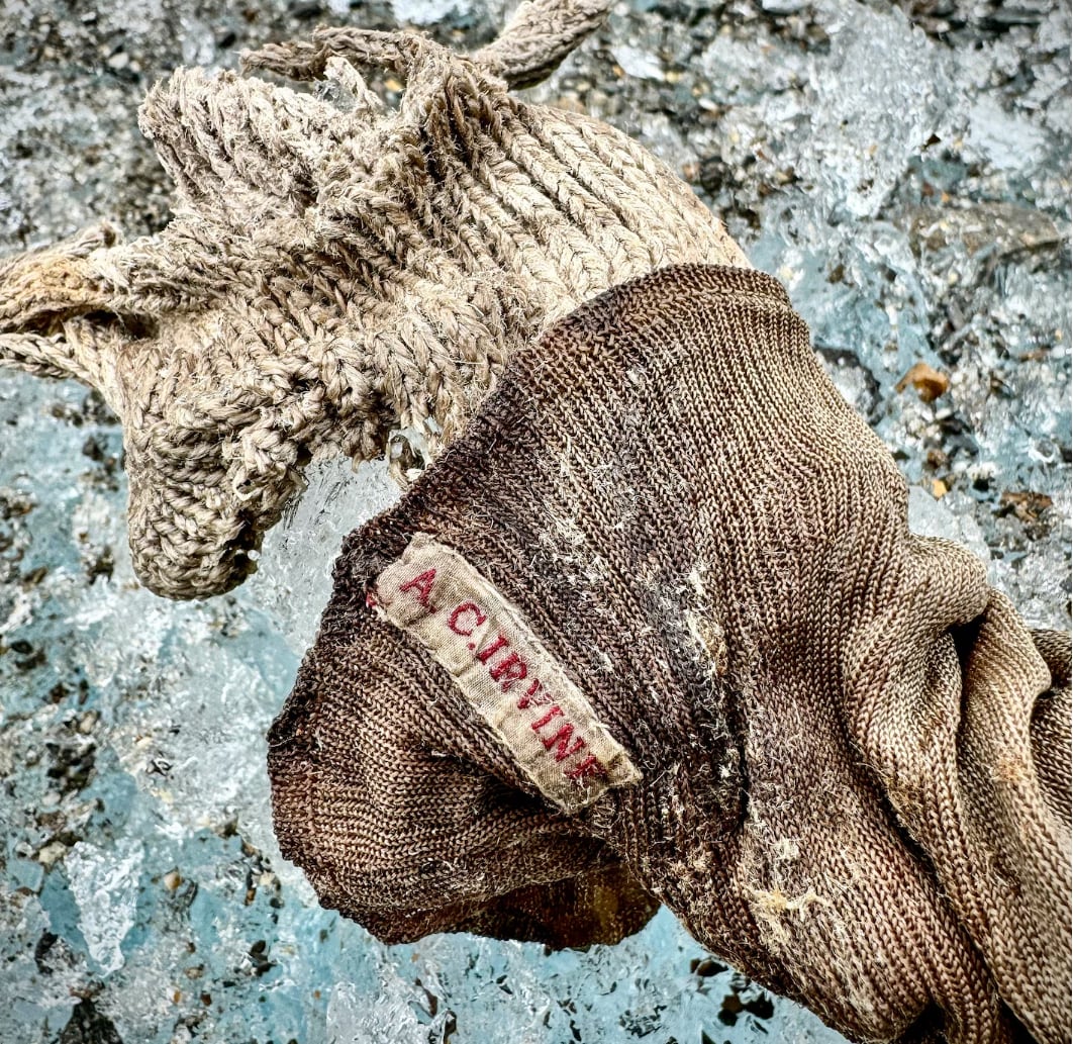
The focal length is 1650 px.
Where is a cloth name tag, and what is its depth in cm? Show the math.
Pixel: (503, 673)
Edge pixels: (402, 553), (604, 788)
Span in the image = √((604 − 402)² + (788 − 553)²) = 310 px
Physical span ≈ 4.3 cm
Distance from the camera = focal length × physical span ÷ span in the image = 1650 × 4.3 ÷ 310 = 22.9 cm
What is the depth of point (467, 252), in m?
0.25
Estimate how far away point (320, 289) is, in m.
0.26
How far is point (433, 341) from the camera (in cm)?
24.6
